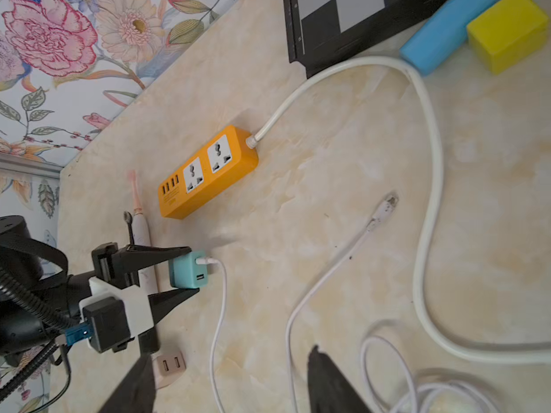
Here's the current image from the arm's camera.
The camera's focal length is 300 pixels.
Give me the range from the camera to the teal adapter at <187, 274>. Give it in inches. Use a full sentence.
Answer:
Along the camera's viewing axis, the teal adapter at <187, 274> is 13 in out.
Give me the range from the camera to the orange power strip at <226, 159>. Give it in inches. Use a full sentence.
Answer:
Along the camera's viewing axis, the orange power strip at <226, 159> is 14 in out.
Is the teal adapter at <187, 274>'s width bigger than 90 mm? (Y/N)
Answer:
N
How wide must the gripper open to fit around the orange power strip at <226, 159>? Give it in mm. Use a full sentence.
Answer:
Width-wise, the orange power strip at <226, 159> comes in at 58 mm.
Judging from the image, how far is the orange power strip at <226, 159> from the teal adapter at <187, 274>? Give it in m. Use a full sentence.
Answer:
Taking depth into account, the orange power strip at <226, 159> and the teal adapter at <187, 274> are 0.13 m apart.
